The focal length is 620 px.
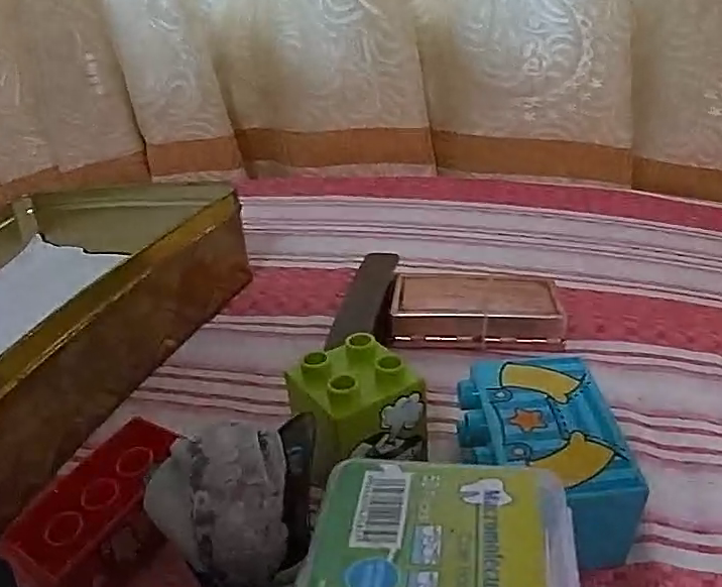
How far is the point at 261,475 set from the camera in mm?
132

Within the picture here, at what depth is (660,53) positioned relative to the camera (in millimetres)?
396

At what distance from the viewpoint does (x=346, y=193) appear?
45.1 cm

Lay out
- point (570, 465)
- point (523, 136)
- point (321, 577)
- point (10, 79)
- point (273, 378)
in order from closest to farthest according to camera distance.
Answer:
point (321, 577) < point (570, 465) < point (273, 378) < point (523, 136) < point (10, 79)

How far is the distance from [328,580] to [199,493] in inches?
1.64

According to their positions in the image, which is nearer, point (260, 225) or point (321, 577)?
point (321, 577)

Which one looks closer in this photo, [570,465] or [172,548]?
[570,465]

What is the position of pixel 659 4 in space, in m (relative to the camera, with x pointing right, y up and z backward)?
(0.202, 0.223, -0.379)

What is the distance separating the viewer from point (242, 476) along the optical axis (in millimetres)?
131

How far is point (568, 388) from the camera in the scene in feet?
0.582

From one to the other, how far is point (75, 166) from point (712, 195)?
1.788 feet

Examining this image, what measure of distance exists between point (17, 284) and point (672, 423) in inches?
14.76

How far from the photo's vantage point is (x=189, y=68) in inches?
18.28

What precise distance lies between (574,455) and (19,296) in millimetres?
332

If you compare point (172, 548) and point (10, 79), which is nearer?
point (172, 548)

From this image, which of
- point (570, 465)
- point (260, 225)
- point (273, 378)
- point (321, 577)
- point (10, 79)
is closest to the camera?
point (321, 577)

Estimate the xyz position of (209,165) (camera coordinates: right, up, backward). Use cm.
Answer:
(-12.8, 11.2, -51.0)

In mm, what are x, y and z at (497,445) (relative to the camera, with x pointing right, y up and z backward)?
(36, -40, -158)

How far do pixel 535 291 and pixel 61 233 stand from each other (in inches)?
12.47

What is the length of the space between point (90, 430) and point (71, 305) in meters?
0.051

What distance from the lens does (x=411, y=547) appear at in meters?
0.105

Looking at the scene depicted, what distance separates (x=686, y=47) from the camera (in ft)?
1.264

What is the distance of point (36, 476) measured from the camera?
0.198 metres
